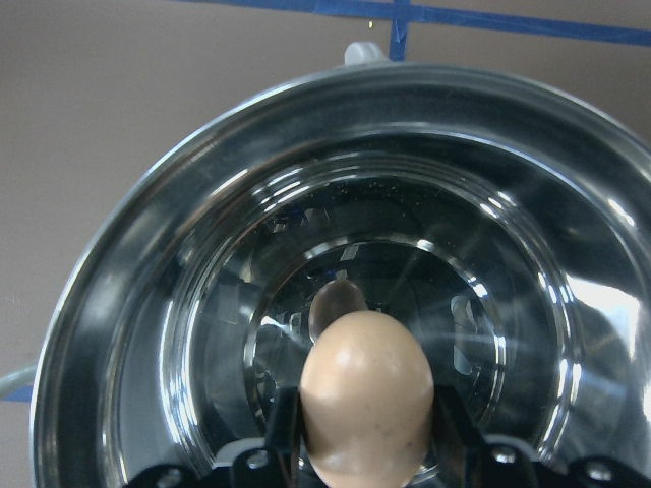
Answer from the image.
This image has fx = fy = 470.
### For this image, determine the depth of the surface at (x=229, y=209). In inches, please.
About 7.3in

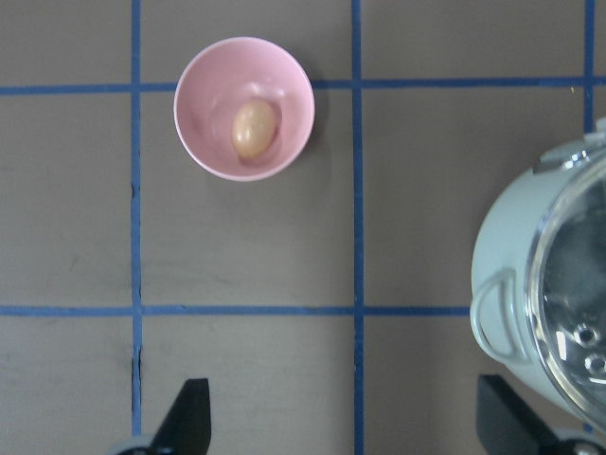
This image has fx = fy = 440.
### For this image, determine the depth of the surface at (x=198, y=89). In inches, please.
About 17.2in

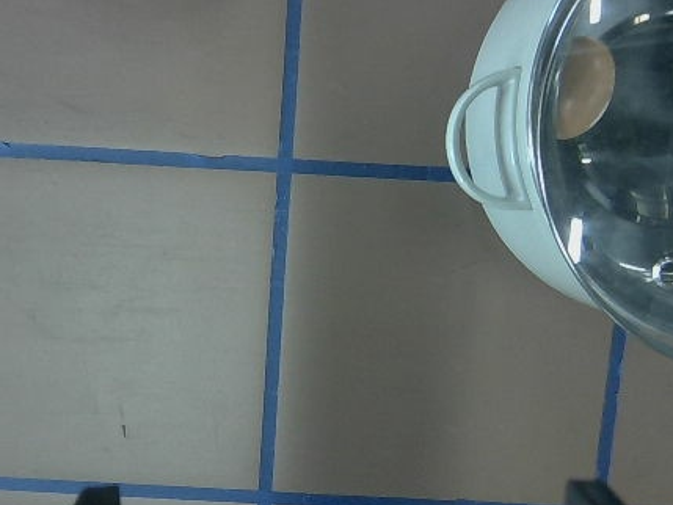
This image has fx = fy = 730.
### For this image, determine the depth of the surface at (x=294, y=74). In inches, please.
About 19.0in

